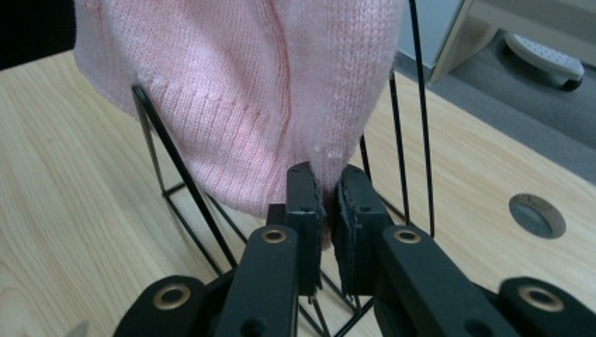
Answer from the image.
<question>If you stretched a string from the spot at pixel (508, 127) straight to the spot at pixel (321, 42), how long would it be?</question>
<answer>143.0 centimetres</answer>
<question>Can you tell how far the spot at pixel (177, 128) is from the camera?</question>
<answer>12.5 centimetres</answer>
<question>Checking: how far is the spot at pixel (349, 25) from the spot at pixel (374, 249)?</question>
<answer>5.6 centimetres</answer>
<question>So is the spot at pixel (508, 127) further from the camera than 200 centimetres, would you say?</question>
<answer>No</answer>
